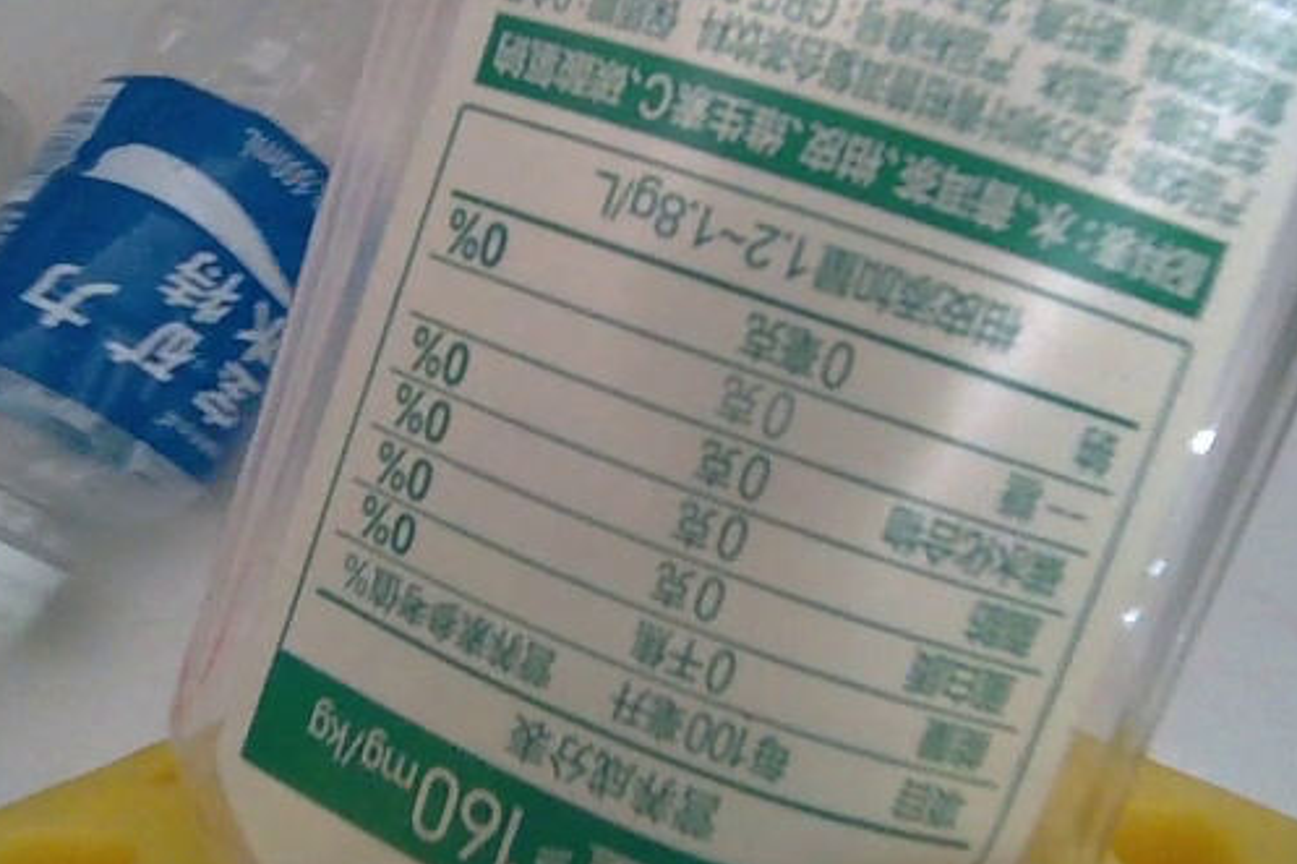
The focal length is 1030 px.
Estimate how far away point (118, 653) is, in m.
0.218
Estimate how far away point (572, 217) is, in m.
0.063
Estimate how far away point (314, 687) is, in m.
0.064
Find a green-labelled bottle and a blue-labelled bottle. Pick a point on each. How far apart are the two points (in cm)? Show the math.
Green-labelled bottle: at (802, 421), depth ≈ 5.7 cm
Blue-labelled bottle: at (110, 327), depth ≈ 18.2 cm
Gap across the image ≈ 9.8 cm
Depth gap = 18.2 − 5.7 = 12.5 cm
Straight-line distance = √(gap across the image² + depth gap²) = √(9.8² + 12.5²) = 15.9 cm
